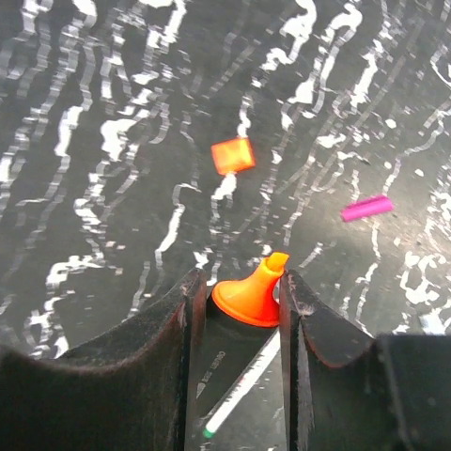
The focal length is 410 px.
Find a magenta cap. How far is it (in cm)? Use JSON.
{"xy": [375, 206], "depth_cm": 34.1}
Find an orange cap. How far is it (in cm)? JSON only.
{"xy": [244, 301], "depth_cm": 14.5}
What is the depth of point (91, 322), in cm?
40.0
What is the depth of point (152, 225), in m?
0.389
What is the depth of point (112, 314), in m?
0.395
